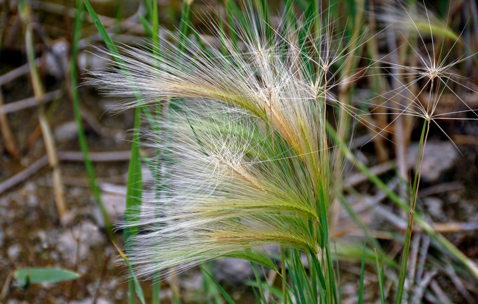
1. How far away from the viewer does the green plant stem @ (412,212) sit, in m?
0.308m.
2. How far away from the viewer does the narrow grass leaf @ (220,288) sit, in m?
0.336m.
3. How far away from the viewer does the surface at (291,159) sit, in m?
0.324m.
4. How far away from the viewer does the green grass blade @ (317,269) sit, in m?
0.302m.
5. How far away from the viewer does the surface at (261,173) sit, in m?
0.320m.
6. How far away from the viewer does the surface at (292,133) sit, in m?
0.311m.
